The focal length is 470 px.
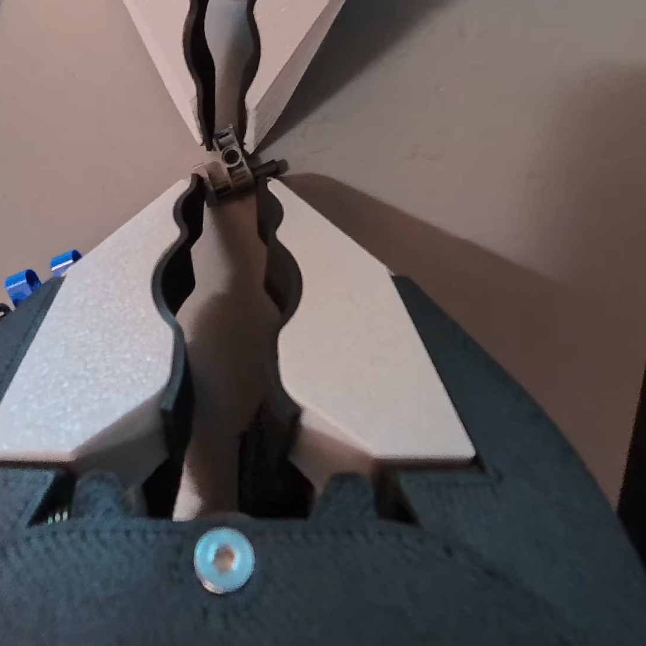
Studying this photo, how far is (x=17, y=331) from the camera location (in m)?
0.07

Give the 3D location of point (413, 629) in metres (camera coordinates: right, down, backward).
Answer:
(0.007, 0.027, -0.054)

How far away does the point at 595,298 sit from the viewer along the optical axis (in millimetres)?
144

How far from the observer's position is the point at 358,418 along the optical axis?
0.07 metres

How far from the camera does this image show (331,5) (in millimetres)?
105

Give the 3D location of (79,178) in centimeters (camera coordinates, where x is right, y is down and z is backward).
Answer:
(-9.0, -5.3, -15.3)

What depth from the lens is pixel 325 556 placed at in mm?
56

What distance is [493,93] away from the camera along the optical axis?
0.480ft

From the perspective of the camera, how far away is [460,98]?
5.78 inches

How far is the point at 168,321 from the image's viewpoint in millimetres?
82

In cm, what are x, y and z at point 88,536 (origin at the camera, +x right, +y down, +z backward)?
(-2.6, 2.2, -5.2)

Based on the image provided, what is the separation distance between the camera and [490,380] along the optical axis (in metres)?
0.08
